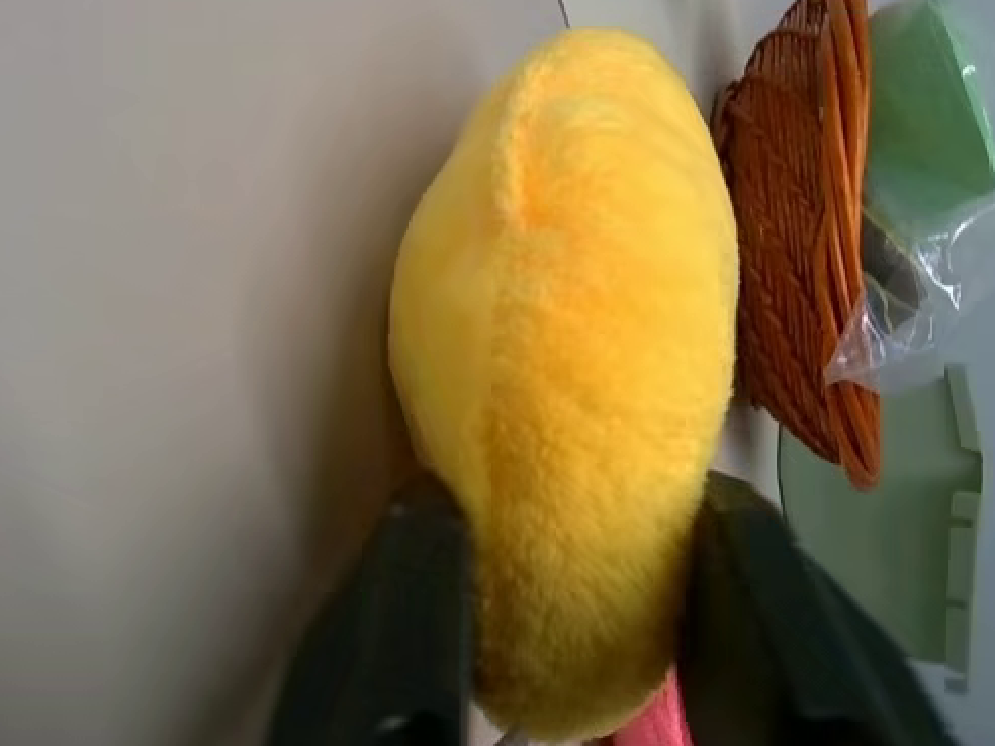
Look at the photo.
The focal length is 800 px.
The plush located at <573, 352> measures 4.0cm across.
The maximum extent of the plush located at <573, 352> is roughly 8.6cm.
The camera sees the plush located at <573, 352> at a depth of 7.7cm.
